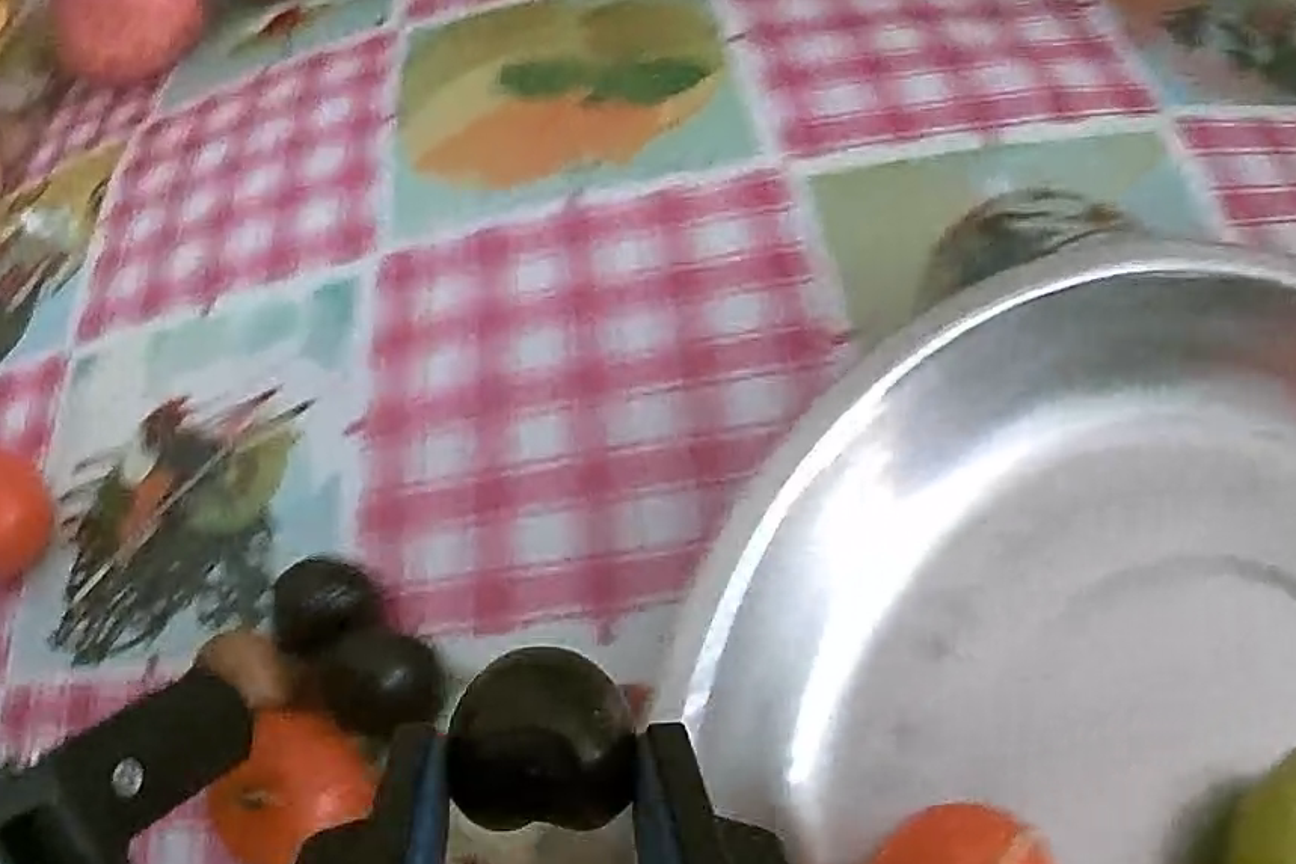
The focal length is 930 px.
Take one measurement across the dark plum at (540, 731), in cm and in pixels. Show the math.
Actual span ≈ 2.4 cm
Edges: (539, 647), (542, 823)
Span in pixels = √((542 − 539)² + (823 − 647)²) = 176 px
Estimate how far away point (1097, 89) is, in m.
0.217
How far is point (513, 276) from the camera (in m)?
0.247
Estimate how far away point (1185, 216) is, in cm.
19.3
